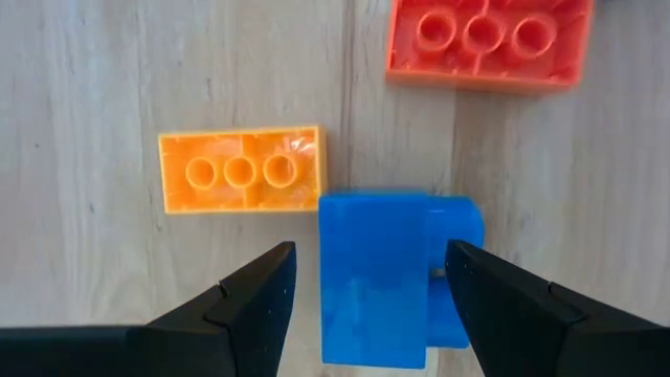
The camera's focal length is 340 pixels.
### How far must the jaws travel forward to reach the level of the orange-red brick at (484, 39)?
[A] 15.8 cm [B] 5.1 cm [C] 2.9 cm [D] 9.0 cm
[C] 2.9 cm

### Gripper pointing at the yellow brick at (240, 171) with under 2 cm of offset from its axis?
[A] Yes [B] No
[B] No

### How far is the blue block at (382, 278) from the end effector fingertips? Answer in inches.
0.6 in.

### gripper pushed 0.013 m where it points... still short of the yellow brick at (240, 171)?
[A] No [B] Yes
[B] Yes

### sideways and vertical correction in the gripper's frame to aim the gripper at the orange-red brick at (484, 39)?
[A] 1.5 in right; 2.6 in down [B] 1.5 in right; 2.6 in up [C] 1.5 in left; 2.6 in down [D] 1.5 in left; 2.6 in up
[B] 1.5 in right; 2.6 in up

